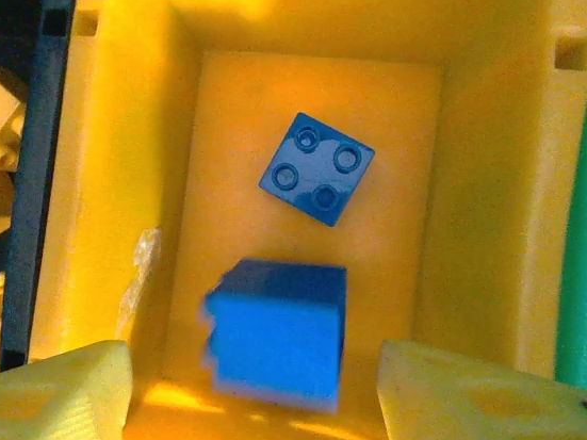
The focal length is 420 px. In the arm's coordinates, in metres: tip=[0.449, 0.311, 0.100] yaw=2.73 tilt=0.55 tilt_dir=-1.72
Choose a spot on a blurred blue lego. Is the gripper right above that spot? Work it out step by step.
Blurred blue lego: at (278, 336)
Where the gripper would land: (269, 330)
Error right in the image: about 0.003 m
Error up in the image: about -0.002 m
Image right, in the arm's axes = (cos(yaw), sin(yaw)) = (cos(2.73), sin(2.73)) = (-0.916, 0.400)
Image up, in the arm's axes = (-sin(yaw), cos(yaw)) = (-0.400, -0.916)
Move = error right * image right + error up * image up = 0.003 * (-0.916, 0.400) + (-0.002) * (-0.400, -0.916) = (-0.002, 0.003) m
New position = tip + move = (0.449, 0.311) + (-0.002, 0.003) = (0.447, 0.314) m
Length of the move = sqrt((-0.002)^2 + 0.003^2) = 0.004 m
Lined up (within 0.02 m)? 0.004 < 0.02, so yes
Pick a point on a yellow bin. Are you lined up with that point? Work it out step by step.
Yellow bin: at (459, 192)
Where the gripper would land: (269, 330)
Error right in the image: about 0.059 m
Error up in the image: about 0.041 m
Image right, in the arm's axes = (cos(yaw), sin(yaw)) = (cos(2.73), sin(2.73)) = (-0.916, 0.400)
Image up, in the arm's axes = (-sin(yaw), cos(yaw)) = (-0.400, -0.916)
Move = error right * image right + error up * image up = 0.059 * (-0.916, 0.400) + 0.041 * (-0.400, -0.916) = (-0.070, -0.014) m
New position = tip + move = (0.449, 0.311) + (-0.070, -0.014) = (0.379, 0.297) m
Length of the move = sqrt((-0.070)^2 + (-0.014)^2) = 0.071 m
Lined up (within 0.02 m)? 0.071 >= 0.02, so no
